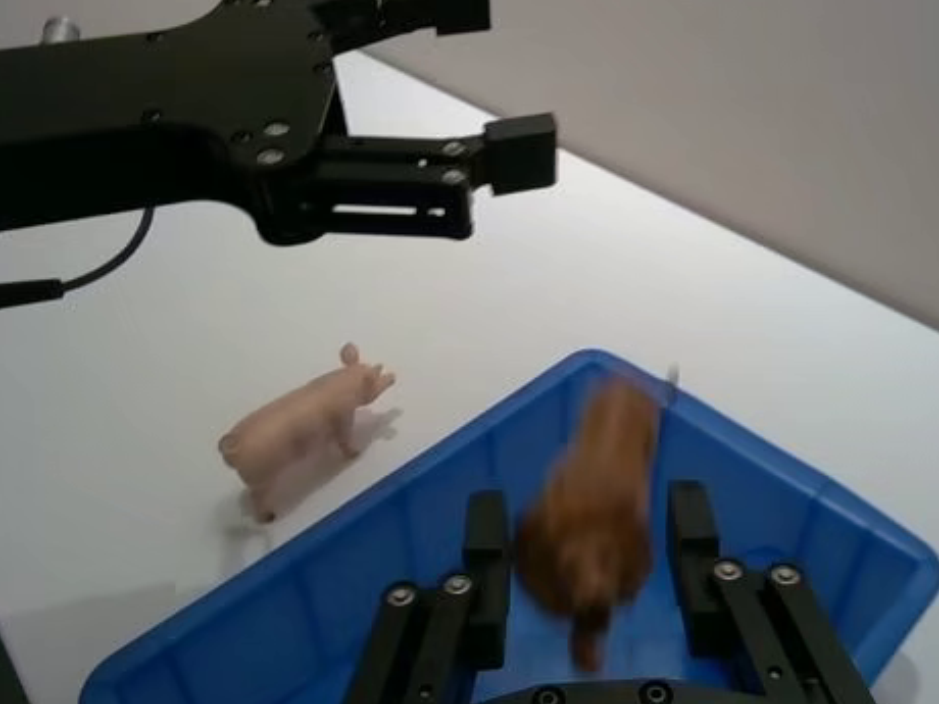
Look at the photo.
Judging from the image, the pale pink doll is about 8.7 cm long.
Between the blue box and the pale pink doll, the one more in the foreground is the blue box.
